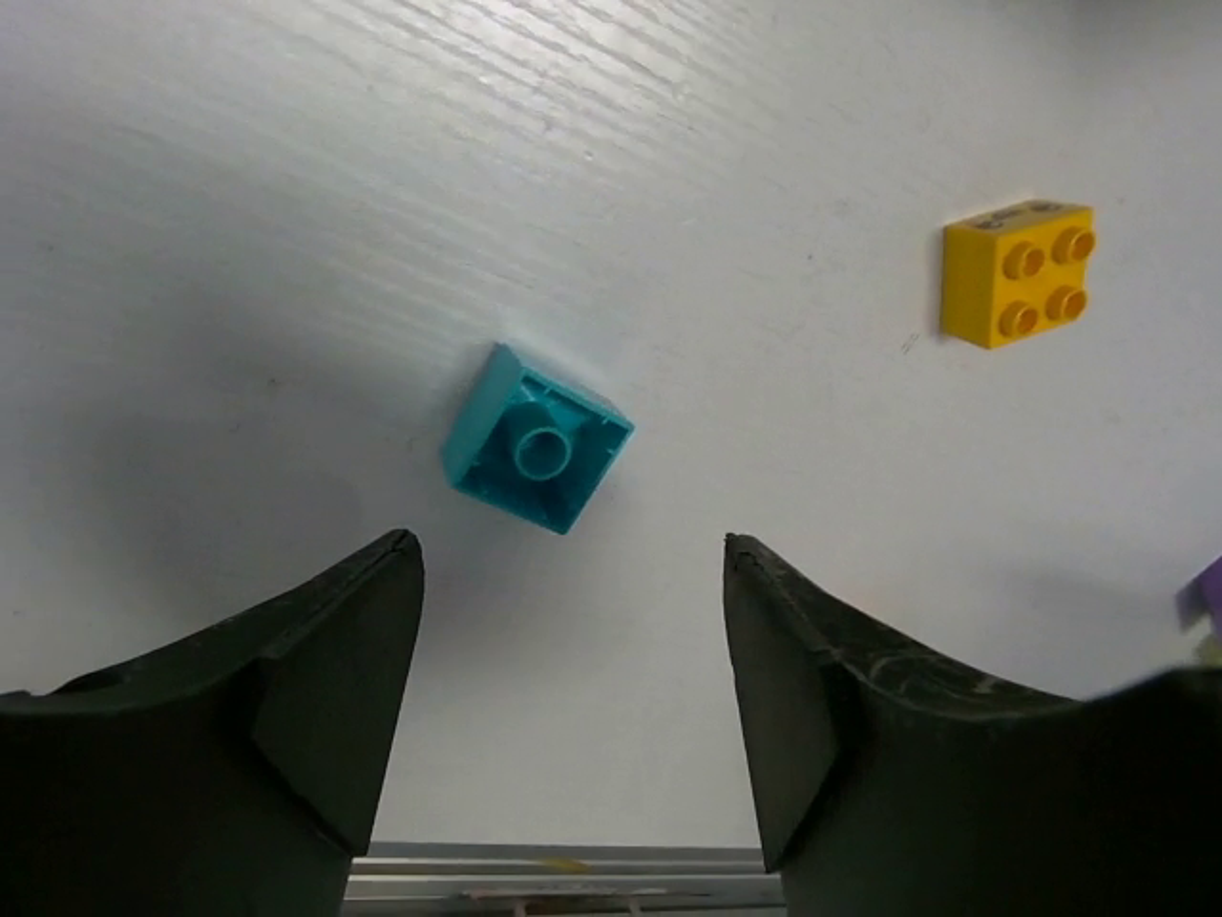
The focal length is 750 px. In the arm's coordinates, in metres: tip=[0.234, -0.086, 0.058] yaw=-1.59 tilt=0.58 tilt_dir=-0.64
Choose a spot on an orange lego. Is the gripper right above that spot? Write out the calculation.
Orange lego: pixel (1016, 258)
Where the gripper would land: (529, 489)
Gap right in the image: about 0.130 m
Gap up in the image: about 0.047 m
Image right, in the arm's axes = (cos(yaw), sin(yaw)) = (cos(-1.59), sin(-1.59)) = (-0.019, -1.000)
Image up, in the arm's axes = (-sin(yaw), cos(yaw)) = (1.000, -0.019)
Move = gap right * image right + gap up * image up = 0.130 * (-0.019, -1.000) + 0.047 * (1.000, -0.019) = (0.045, -0.131) m
Goal = tip + move = (0.234, -0.086) + (0.045, -0.131) = (0.279, -0.217) m
Length of the move = sqrt(0.045^2 + (-0.131)^2) = 0.139 m
Lined up (within 0.02 m)? 0.139 >= 0.02, so no
